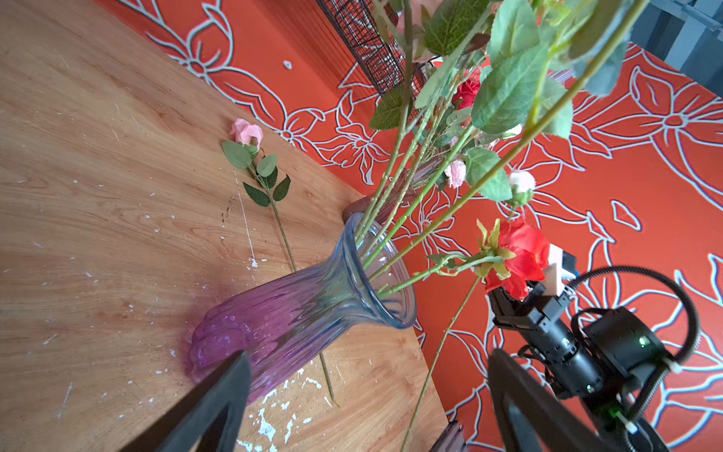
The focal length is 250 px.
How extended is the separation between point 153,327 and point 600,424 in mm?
527

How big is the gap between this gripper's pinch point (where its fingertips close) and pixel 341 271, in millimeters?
101

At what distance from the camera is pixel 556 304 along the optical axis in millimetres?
335

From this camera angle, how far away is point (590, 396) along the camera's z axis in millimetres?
336

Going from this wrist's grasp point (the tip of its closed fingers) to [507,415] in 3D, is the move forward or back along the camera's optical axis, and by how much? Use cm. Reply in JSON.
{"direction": "back", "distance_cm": 1.9}

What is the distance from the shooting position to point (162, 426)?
0.062 metres

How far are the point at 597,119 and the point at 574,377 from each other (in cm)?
73.8

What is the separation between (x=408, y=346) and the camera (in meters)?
0.683

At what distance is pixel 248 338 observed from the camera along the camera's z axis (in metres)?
0.233

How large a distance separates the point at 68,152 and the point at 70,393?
0.214 meters

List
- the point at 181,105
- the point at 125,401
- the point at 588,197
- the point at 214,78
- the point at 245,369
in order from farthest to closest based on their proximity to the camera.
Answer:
the point at 588,197, the point at 214,78, the point at 181,105, the point at 125,401, the point at 245,369

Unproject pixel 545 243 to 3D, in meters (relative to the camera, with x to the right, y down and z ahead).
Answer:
(0.198, 0.027, 0.282)

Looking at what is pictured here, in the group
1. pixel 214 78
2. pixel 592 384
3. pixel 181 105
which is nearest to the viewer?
pixel 592 384

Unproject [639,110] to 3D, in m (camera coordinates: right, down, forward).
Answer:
(0.749, -0.276, 0.698)

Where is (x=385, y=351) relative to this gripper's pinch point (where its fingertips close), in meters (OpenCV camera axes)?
(0.042, 0.234, 0.484)

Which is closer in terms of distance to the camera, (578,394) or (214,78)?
(578,394)

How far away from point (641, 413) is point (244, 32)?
2.666ft

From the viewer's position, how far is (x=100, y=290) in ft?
0.753

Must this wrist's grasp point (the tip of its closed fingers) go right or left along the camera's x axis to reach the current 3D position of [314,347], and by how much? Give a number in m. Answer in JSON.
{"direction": "left", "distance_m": 0.047}

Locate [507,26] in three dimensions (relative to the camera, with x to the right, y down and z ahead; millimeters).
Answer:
(100, -127, 180)

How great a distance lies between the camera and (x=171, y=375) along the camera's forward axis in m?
0.242

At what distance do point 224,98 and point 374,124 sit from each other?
48.5 cm

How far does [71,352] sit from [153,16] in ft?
1.625

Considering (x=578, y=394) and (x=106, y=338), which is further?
(x=578, y=394)

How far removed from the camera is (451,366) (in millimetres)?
765

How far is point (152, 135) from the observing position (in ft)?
1.146

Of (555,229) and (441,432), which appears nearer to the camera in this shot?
(441,432)
